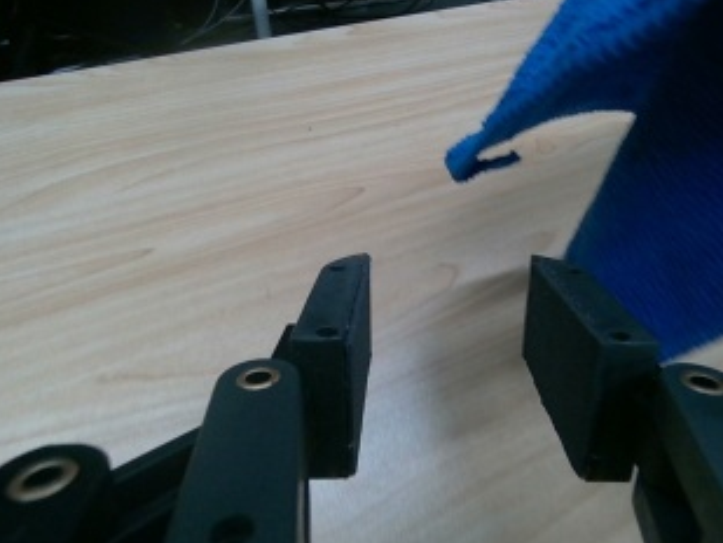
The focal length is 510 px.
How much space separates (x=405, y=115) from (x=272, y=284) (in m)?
0.138

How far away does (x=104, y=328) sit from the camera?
0.200 meters

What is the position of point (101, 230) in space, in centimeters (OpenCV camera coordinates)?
(-11.6, -1.8, 23.6)

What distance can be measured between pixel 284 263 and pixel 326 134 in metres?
0.095

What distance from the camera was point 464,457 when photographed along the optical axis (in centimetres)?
16.1

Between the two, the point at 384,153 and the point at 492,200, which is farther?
the point at 384,153

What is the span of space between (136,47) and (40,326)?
145.9cm

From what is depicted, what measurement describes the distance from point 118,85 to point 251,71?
79 mm

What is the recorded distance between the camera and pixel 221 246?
22.6 cm

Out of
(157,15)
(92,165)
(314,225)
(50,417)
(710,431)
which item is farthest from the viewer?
(157,15)

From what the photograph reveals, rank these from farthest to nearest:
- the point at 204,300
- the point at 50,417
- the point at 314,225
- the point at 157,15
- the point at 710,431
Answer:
the point at 157,15
the point at 314,225
the point at 204,300
the point at 50,417
the point at 710,431

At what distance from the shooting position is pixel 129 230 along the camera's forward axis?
23.5 cm

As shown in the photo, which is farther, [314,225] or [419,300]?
[314,225]

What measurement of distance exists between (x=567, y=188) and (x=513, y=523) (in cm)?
16.3

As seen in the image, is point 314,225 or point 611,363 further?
point 314,225

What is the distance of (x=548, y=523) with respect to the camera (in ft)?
0.482

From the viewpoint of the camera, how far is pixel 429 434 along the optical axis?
16.7 cm

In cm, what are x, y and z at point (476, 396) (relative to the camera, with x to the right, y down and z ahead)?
(4.0, 4.4, 17.5)

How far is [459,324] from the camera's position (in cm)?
19.5

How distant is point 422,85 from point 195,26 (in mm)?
1700

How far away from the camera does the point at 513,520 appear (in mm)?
148

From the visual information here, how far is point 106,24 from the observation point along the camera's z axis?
1424 millimetres

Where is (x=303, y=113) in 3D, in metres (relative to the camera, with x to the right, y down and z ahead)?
(-0.033, -0.090, 0.293)
